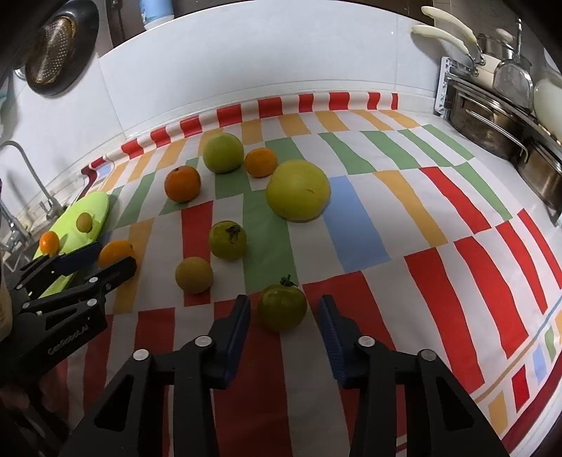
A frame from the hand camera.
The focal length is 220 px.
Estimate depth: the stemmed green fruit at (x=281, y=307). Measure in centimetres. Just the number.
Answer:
11.4
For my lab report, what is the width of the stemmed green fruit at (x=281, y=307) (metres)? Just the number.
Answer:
0.029
